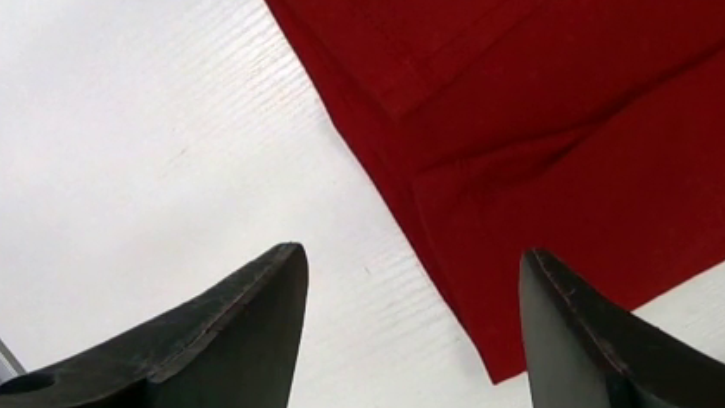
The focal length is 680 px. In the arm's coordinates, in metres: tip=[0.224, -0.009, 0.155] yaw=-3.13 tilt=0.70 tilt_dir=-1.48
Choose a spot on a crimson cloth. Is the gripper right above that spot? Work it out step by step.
Crimson cloth: at (613, 11)
Going straight down, the gripper lands at: (445, 159)
Gap right in the image ≈ 0.067 m
Gap up in the image ≈ 0.061 m
Image right, in the arm's axes = (cos(yaw), sin(yaw)) = (cos(-3.13), sin(-3.13)) = (-1.000, -0.012)
Image up, in the arm's axes = (-sin(yaw), cos(yaw)) = (0.012, -1.000)
Move = gap right × image right + gap up × image up = 0.067 × (-1.000, -0.012) + 0.061 × (0.012, -1.000) = (-0.066, -0.062) m
Target = tip + move = (0.224, -0.009) + (-0.066, -0.062) = (0.158, -0.071) m
Length of the move = √((-0.066)² + (-0.062)²) = 0.091 m
Lined up (within 0.02 m)? 0.091 ≥ 0.02, so no
